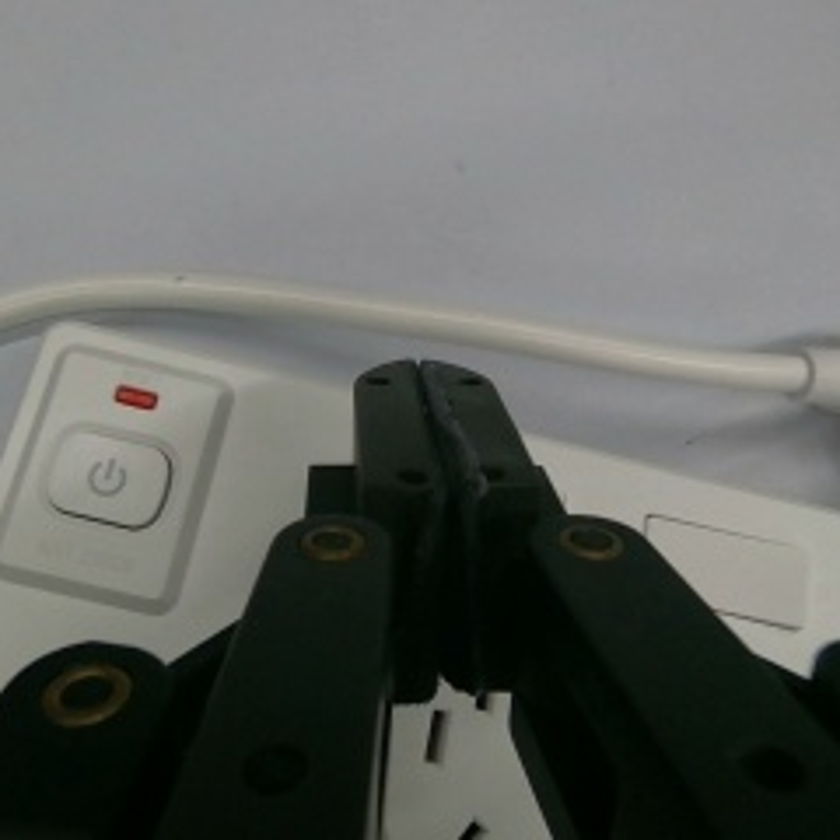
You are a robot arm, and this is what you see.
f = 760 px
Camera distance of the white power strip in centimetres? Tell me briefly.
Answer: Roughly 11.7 cm from the viewpoint.
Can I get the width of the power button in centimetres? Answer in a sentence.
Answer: I'd say 1.2 cm.
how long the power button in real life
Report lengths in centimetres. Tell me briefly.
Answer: About 1.8 cm.
